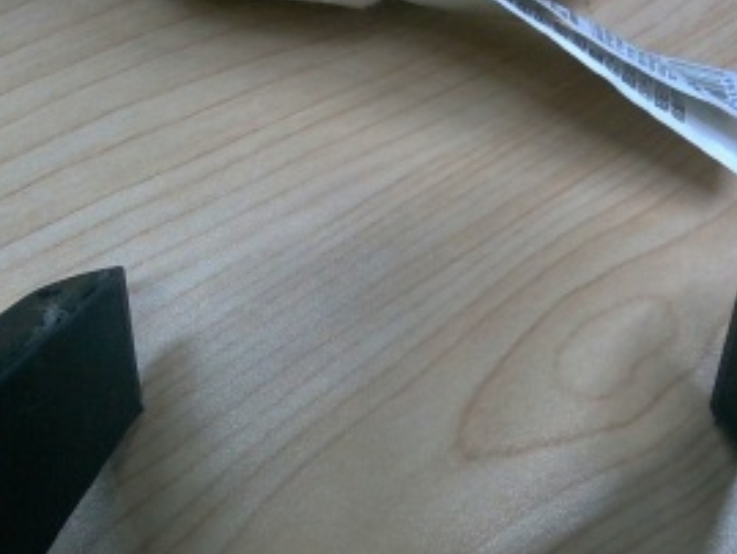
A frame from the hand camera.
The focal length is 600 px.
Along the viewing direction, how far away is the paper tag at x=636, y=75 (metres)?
0.110
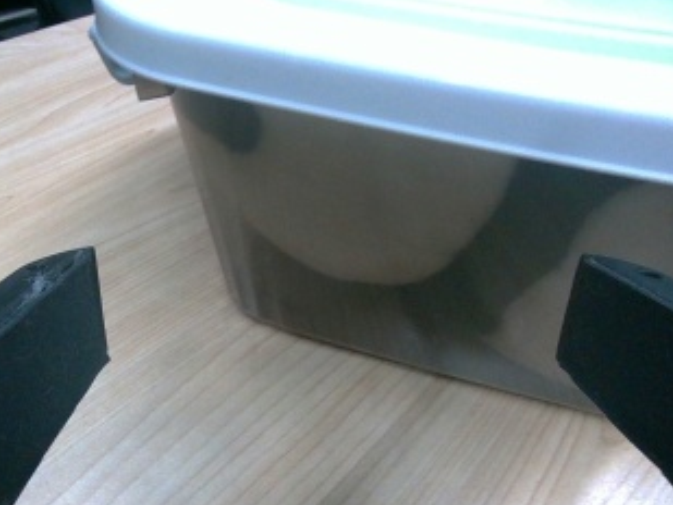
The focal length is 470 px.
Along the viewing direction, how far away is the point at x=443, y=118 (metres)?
0.112
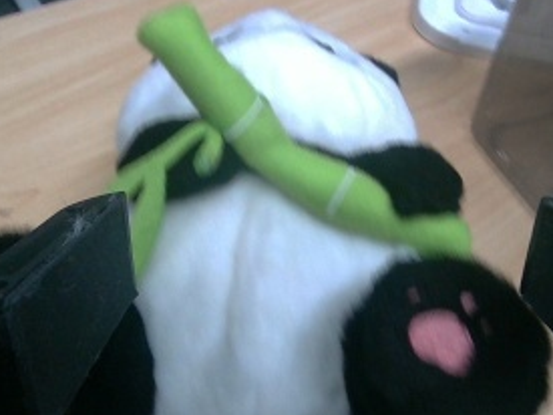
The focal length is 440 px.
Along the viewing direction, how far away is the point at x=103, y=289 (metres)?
0.081
